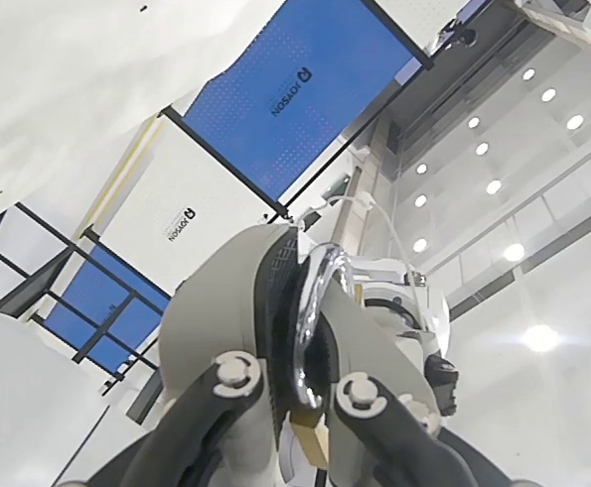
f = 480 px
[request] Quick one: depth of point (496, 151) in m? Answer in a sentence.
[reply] Its depth is about 10.21 meters.
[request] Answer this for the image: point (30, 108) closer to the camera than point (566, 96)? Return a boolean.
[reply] True
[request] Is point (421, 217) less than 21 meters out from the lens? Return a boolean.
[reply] True
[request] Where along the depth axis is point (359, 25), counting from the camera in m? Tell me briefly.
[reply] Roughly 3.09 meters from the viewpoint.
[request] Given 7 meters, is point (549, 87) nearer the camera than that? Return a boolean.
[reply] False
